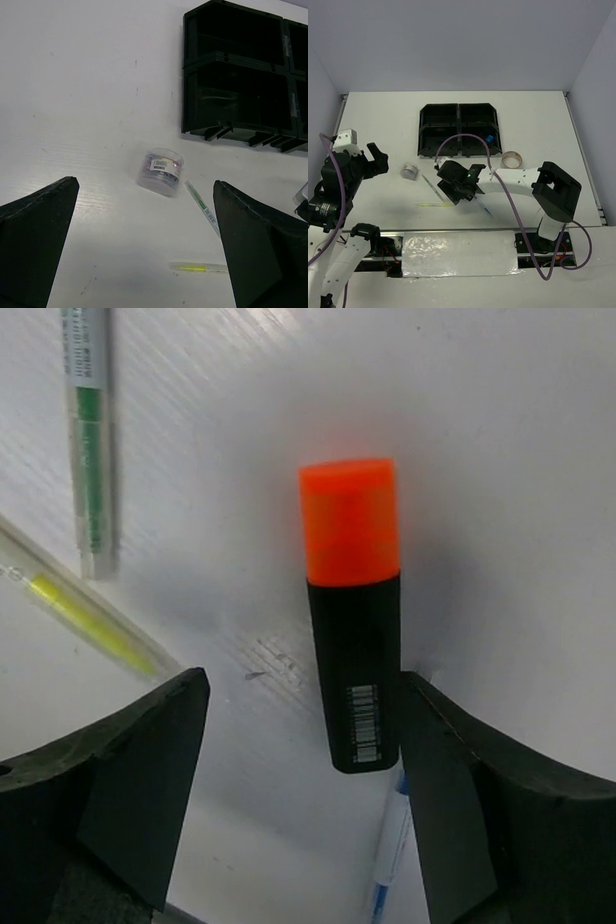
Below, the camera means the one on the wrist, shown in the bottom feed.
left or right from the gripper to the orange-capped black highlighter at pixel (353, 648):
right
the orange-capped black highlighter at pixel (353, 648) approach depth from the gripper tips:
1.2 cm
